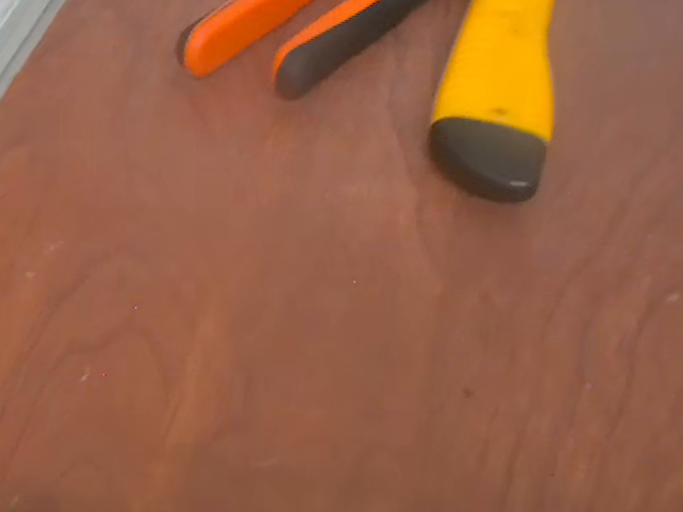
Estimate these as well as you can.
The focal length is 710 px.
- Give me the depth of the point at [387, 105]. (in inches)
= 11.3
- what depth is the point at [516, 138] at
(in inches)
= 10.1
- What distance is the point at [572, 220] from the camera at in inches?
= 10.1
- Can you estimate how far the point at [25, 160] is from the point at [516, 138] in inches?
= 6.9
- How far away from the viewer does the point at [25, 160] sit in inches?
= 10.5
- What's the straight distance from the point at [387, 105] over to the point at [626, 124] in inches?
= 2.9
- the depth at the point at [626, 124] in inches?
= 11.1
